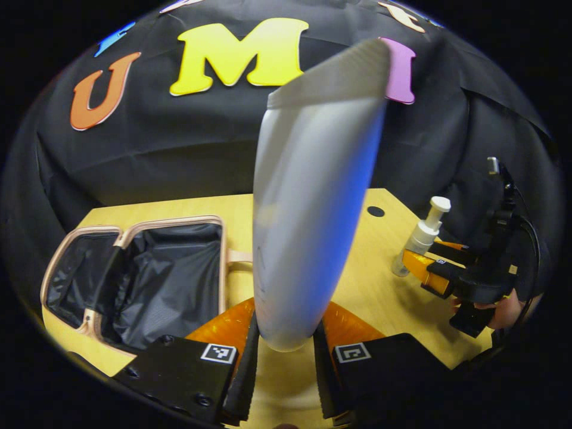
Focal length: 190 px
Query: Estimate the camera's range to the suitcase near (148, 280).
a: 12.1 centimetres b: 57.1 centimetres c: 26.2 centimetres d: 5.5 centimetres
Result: c
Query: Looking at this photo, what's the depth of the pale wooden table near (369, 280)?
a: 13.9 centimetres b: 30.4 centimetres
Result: b
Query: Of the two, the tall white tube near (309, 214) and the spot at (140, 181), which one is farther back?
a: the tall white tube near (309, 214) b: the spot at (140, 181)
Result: b
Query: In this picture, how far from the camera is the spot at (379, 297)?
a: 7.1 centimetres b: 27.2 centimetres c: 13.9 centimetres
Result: b
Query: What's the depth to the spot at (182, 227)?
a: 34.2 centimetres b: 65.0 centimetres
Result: a
